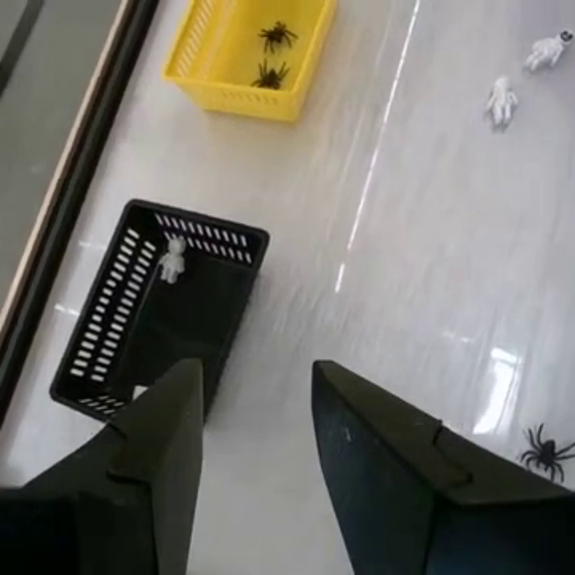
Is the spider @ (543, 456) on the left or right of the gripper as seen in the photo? The spider @ (543, 456)? right.
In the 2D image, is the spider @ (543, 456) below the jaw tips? Yes.
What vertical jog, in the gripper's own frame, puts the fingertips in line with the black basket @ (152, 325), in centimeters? Move the gripper 10.6 cm down.
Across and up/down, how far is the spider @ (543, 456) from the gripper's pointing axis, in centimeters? Move the gripper 19.2 cm right and 14.5 cm down.
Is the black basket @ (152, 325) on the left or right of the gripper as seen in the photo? The black basket @ (152, 325)? left.
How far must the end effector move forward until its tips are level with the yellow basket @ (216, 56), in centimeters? 39.9 cm ahead.
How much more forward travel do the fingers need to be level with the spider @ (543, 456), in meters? That'd be 0.164 m.
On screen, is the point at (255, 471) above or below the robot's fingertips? In the frame, the point at (255, 471) is below the robot's fingertips.
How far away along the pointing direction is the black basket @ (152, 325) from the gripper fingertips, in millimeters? Roughly 274 mm ahead of the tips.
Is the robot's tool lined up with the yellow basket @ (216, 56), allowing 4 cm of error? No.
